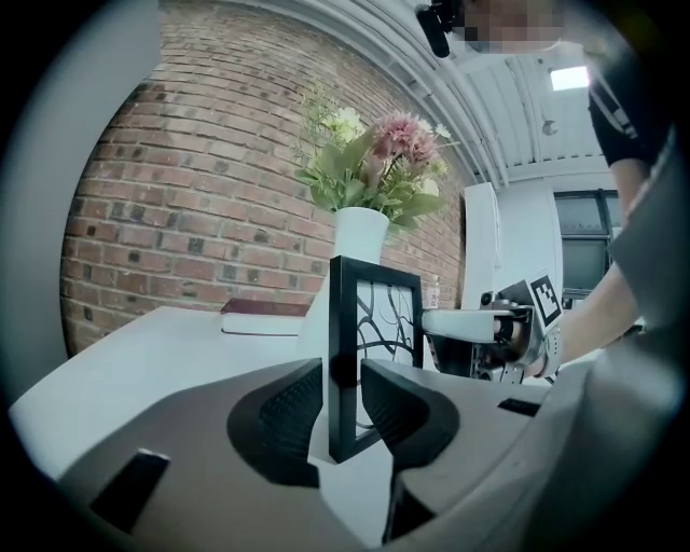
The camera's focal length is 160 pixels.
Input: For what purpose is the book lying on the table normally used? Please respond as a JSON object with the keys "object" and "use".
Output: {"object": "book", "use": "reading"}
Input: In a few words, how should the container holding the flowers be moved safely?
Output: Keep it upright and steady.
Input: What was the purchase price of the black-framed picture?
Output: The price of the framed picture cannot be determined from the photograph.
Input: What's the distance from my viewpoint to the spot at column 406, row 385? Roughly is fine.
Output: about 62 millimeters
